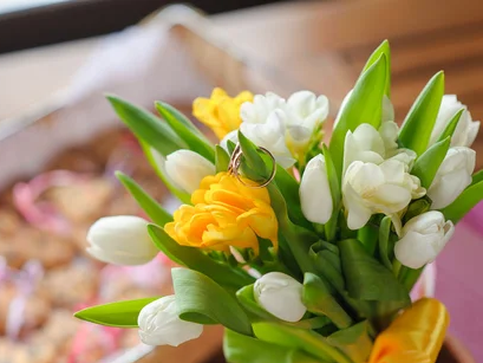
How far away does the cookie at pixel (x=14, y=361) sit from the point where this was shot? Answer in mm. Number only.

993

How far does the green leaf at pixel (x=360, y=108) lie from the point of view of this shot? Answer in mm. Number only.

711

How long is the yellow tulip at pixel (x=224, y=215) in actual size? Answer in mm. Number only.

53

